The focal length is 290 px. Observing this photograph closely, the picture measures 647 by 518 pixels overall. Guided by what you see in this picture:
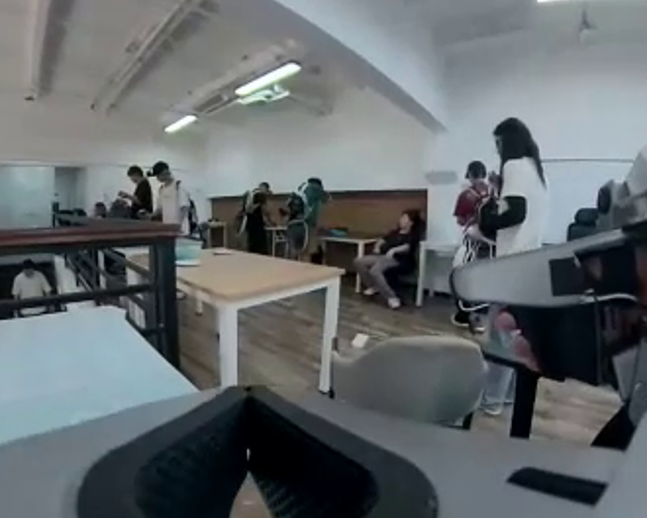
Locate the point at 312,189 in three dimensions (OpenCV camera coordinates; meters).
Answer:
(-0.127, -0.953, 4.026)

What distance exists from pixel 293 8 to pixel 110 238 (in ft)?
5.237

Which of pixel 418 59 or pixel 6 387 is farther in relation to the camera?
pixel 418 59

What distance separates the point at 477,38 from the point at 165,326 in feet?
13.871

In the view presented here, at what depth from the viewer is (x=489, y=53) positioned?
2.982 m

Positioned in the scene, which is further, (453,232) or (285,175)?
(285,175)

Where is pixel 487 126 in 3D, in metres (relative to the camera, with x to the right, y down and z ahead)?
(1.920, -1.448, 3.159)

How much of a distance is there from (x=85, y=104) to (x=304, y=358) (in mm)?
5733

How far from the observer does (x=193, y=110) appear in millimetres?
4450

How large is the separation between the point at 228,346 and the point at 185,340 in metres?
1.503

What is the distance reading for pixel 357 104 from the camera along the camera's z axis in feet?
13.862

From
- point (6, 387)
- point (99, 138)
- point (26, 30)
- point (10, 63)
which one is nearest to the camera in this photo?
point (6, 387)

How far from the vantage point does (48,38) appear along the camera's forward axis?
2.040 meters

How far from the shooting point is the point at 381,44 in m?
2.132

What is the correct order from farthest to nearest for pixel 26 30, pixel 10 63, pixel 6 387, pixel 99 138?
pixel 99 138, pixel 10 63, pixel 26 30, pixel 6 387

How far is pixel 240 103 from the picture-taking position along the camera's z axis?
4287mm

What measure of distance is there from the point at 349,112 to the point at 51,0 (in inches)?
163.37

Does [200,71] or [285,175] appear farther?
[285,175]

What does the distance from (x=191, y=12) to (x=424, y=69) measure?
254.3 cm

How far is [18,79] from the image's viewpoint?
8.303 ft

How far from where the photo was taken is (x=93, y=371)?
0.380 m

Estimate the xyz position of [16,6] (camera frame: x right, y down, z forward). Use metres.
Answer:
(-3.046, -2.771, 1.397)

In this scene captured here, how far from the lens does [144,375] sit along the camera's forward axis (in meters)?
0.399
